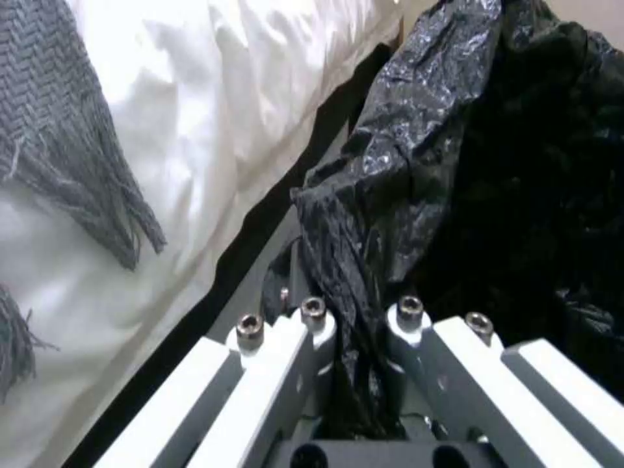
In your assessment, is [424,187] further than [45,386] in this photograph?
No

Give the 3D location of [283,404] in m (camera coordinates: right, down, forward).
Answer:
(-0.007, 0.031, 0.074)

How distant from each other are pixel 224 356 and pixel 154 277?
0.736 ft

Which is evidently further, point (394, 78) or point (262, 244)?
point (262, 244)

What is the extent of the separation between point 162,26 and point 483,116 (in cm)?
25.8

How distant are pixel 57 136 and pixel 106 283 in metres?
0.084

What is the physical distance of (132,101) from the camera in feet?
0.806

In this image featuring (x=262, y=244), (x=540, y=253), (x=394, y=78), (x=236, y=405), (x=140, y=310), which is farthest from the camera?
(x=262, y=244)

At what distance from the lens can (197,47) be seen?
11.82 inches

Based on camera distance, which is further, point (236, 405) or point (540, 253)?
point (540, 253)

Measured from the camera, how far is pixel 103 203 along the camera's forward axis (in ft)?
0.737

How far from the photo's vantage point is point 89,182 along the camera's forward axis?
0.712 ft

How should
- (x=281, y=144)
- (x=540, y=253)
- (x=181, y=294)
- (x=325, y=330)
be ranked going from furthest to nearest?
1. (x=281, y=144)
2. (x=181, y=294)
3. (x=540, y=253)
4. (x=325, y=330)

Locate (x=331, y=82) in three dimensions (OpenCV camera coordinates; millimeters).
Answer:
(40, -227, 638)

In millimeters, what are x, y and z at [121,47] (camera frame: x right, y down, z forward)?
(-145, -105, 239)

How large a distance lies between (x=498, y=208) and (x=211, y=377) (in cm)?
17.0

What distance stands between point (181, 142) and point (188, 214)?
5.1cm

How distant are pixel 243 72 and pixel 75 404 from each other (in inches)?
11.06

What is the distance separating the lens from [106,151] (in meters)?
0.220

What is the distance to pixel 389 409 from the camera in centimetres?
10.3

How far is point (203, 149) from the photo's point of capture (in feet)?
1.024

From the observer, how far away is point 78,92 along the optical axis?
21.0cm

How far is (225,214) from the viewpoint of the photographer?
1.189 ft
